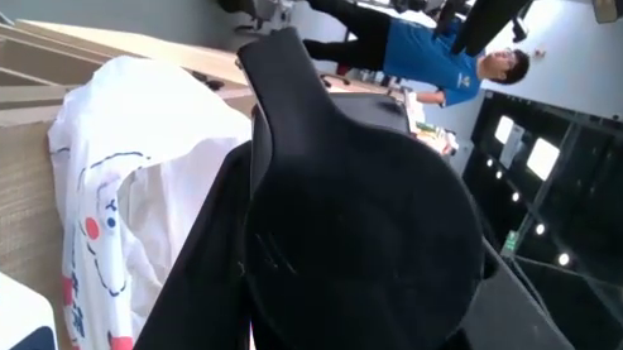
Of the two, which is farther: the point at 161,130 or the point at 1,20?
the point at 1,20

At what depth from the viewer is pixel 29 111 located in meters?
0.255

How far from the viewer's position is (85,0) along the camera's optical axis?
1.142m

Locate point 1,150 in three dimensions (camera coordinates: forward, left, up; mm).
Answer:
(226, 181, 14)

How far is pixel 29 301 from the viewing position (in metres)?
0.221

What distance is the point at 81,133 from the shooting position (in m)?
0.250

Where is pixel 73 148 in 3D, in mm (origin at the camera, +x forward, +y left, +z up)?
(250, 151, 17)

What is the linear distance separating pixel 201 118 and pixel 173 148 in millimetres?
50

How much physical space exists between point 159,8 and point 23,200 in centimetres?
146.1

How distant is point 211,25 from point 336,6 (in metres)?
1.096

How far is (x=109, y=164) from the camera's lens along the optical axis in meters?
0.241

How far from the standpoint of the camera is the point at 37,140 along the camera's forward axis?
0.817 feet

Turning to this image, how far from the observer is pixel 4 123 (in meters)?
0.228

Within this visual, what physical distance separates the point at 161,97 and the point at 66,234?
117 mm

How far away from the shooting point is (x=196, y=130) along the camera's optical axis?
0.962ft

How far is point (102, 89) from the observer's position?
26.6cm

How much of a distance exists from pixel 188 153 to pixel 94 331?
0.139 meters

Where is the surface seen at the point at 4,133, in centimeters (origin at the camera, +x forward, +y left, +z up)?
(22.4, 17.9, 2.4)

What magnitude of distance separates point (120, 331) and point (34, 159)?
124mm
